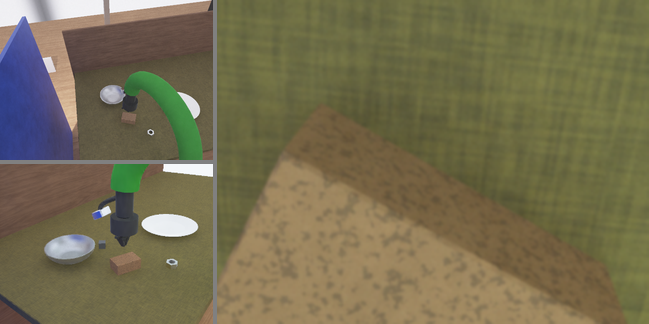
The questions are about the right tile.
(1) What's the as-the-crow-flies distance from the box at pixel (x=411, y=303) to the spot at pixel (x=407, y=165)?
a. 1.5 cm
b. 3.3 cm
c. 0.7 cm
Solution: b.
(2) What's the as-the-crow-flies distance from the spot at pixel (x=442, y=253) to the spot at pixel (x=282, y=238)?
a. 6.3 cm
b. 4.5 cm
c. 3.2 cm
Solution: c.
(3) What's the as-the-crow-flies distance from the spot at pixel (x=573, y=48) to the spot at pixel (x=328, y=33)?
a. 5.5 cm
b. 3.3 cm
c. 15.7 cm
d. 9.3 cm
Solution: a.
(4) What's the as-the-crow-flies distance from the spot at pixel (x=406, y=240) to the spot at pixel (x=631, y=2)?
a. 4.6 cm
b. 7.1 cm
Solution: b.
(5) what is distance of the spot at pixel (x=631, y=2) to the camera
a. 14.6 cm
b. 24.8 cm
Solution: a.
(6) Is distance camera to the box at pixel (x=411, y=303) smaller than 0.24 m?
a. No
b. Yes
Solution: b.
